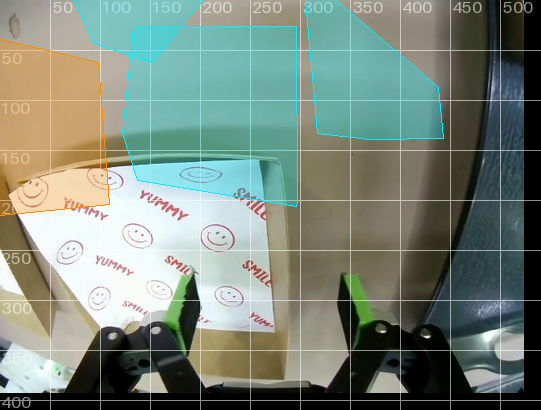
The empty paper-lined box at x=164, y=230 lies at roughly 0.152 meters from the camera.
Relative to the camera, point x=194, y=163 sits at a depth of 0.117 meters.
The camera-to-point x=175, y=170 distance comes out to 0.121 meters.
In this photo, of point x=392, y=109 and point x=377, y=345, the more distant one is point x=392, y=109.
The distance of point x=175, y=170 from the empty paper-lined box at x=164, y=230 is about 0.045 meters.
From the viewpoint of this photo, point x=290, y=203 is 0.142 meters away.
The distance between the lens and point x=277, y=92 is 0.117 meters.
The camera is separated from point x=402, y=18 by 0.096 meters.
